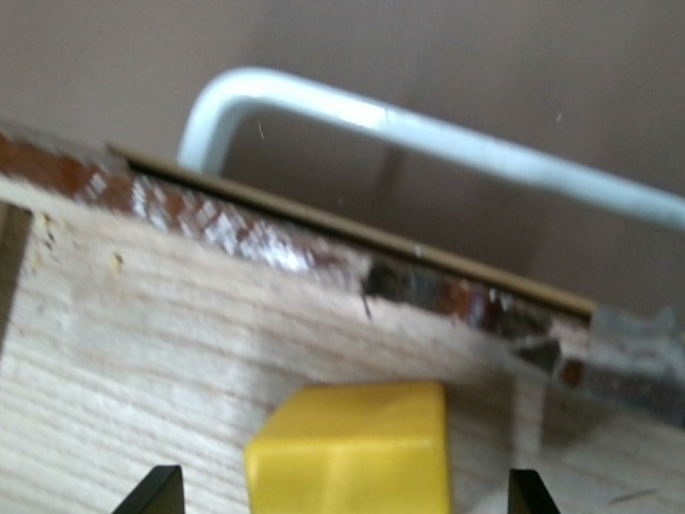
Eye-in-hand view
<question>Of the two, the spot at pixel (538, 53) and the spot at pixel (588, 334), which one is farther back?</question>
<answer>Farther: the spot at pixel (538, 53)</answer>
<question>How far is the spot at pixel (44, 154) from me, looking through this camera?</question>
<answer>11.6 centimeters or so.</answer>
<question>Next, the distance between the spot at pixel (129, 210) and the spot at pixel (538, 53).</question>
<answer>Best guess: 22.5 centimeters.</answer>
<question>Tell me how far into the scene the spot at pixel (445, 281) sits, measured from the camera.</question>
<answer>Looks like 11.8 centimeters.</answer>
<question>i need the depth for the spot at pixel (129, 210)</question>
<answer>Estimated at 11.3 centimeters.</answer>
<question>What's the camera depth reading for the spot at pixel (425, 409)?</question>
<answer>About 14.6 centimeters from the camera.</answer>
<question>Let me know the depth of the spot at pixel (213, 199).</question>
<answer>Somewhere near 11.3 centimeters.</answer>
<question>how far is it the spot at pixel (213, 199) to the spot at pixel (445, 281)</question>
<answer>My estimate is 5.1 centimeters.</answer>
